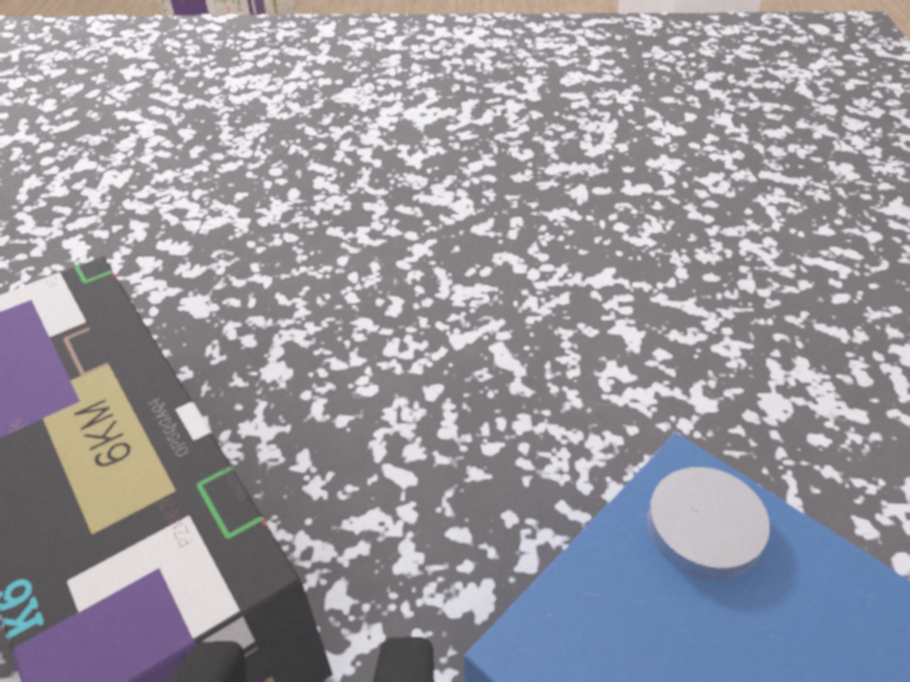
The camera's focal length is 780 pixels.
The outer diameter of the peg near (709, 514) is 32 mm.
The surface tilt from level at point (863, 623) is 0°.
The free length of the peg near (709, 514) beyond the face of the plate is 7 mm.
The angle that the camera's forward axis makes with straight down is 44°.
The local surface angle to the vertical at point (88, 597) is 90°.
